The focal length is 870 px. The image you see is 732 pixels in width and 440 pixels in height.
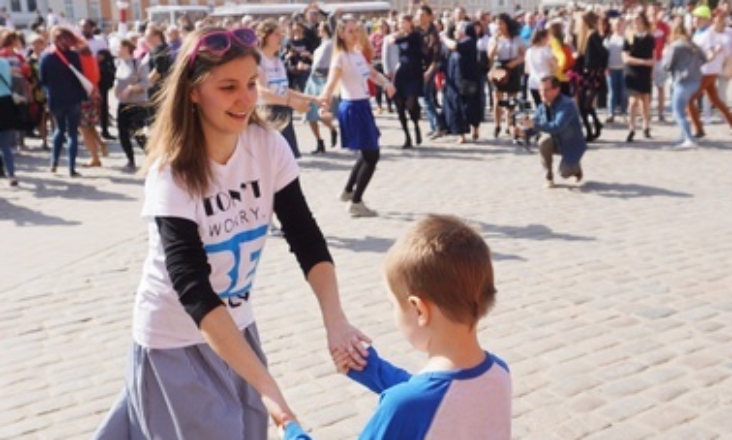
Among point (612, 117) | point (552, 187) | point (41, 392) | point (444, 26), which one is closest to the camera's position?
point (41, 392)

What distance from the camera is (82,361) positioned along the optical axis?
17.9ft

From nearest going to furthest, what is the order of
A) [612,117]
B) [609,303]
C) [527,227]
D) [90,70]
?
[609,303] < [527,227] < [90,70] < [612,117]

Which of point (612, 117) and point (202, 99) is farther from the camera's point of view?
point (612, 117)

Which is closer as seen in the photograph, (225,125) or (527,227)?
(225,125)

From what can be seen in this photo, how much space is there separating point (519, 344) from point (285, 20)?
24.2 metres

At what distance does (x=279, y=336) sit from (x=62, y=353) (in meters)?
1.43

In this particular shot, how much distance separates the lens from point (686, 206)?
963 centimetres

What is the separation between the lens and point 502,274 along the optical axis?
23.5 feet

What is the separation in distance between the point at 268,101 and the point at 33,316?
2769 millimetres

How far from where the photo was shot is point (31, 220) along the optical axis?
1000cm

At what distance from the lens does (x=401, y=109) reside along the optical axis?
49.6ft

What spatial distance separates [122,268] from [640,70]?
32.4 feet

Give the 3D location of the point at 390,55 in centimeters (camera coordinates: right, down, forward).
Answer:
(44, -306, 1648)

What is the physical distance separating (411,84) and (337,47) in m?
4.99

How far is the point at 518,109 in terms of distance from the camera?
50.3ft

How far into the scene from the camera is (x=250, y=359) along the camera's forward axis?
2322mm

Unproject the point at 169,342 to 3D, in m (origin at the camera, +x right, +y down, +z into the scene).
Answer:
(-0.60, 0.37, 2.63)

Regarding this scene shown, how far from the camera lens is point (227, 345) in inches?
91.3

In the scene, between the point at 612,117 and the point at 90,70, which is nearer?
the point at 90,70

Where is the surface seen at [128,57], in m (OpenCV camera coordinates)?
(-3.74, -2.56, 13.78)

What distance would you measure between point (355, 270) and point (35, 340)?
268 cm

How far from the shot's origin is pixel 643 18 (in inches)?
587
